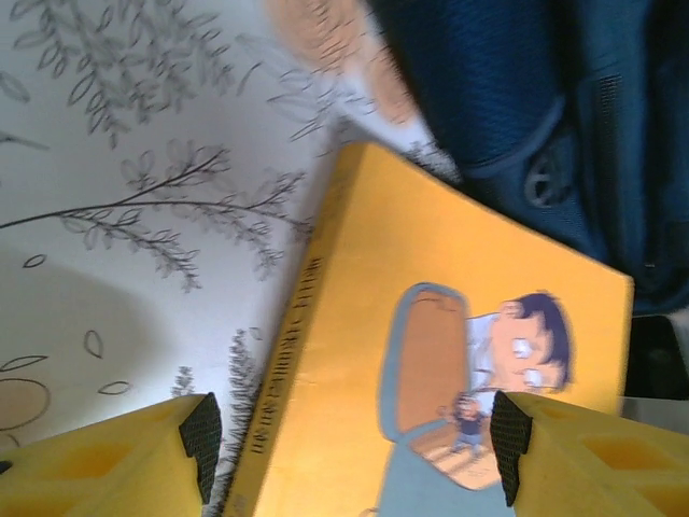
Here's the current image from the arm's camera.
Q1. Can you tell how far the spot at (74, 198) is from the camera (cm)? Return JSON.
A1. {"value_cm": 8.9}

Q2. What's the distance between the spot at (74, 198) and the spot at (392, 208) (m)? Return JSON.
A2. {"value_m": 0.086}

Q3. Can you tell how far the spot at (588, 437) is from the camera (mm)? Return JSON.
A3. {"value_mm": 70}

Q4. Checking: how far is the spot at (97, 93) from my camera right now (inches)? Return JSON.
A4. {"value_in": 3.5}

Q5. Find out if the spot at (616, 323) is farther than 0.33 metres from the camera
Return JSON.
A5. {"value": false}

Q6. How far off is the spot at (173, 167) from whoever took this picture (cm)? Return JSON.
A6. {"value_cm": 10.2}

